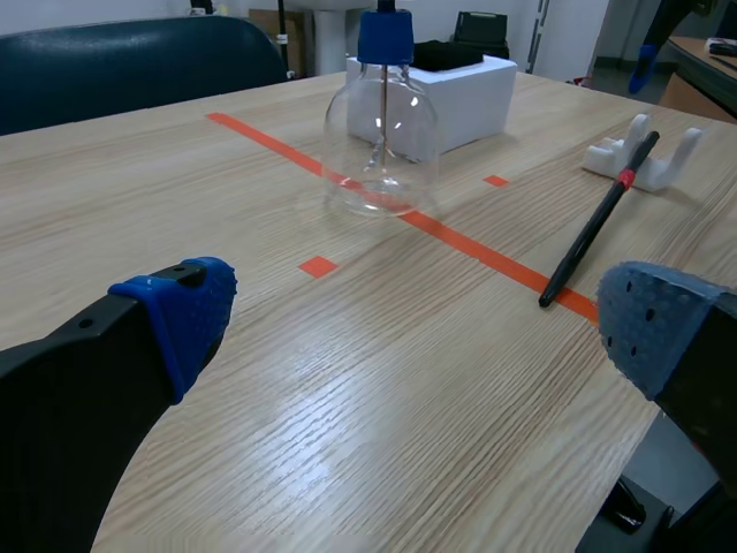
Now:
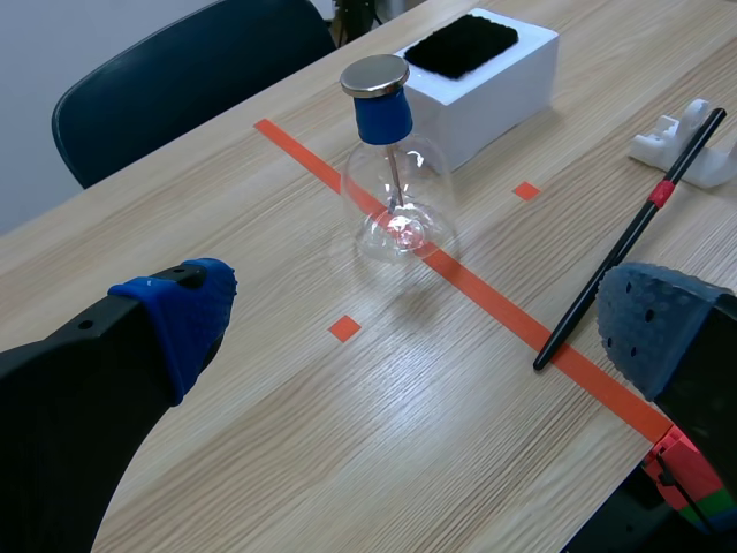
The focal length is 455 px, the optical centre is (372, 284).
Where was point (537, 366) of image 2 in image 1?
[543, 304]
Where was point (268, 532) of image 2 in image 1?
[217, 473]
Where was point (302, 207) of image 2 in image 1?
[262, 173]
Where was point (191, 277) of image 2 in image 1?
on the gripper
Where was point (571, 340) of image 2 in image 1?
[571, 285]
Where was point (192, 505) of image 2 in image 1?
hidden
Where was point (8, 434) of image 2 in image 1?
on the gripper
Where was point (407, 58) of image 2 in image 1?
hidden
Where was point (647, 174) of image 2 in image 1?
[601, 179]
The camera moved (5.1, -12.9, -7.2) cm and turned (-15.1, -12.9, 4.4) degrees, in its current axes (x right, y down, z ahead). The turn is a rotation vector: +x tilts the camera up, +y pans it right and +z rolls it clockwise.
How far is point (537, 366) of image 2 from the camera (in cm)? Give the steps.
Same point in image 1: (543, 304)
Lens distortion: small
With the camera's turn undone = (543, 304) rotated by (15.1, 12.9, -4.4) degrees = (677, 157)
Shift in y = 157 - 366 = -209 px
Pixels from centre = 157 - 284 = -127 px
Depth = (focal length * move down - pixels from centre * move ahead) / shift = (455 * (-12.9) - (-127) * (-7.2)) / (-209) = (-5869.5 - 914.4) / (-209) = -6783.9 / (-209) = 32.5 cm
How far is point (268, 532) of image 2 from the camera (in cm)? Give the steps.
Same point in image 1: (217, 473)
Lens distortion: small
With the camera's turn undone = (217, 473) rotated by (15.1, 12.9, -4.4) degrees = (341, 344)
Shift in y = 344 - 532 = -188 px
Pixels from centre = 344 - 284 = 60 px
Depth = (focal length * move down - pixels from centre * move ahead) / shift = (455 * (-12.9) - 60 * (-7.2)) / (-188) = (-5869.5 - (-432)) / (-188) = -5437.5 / (-188) = 28.9 cm
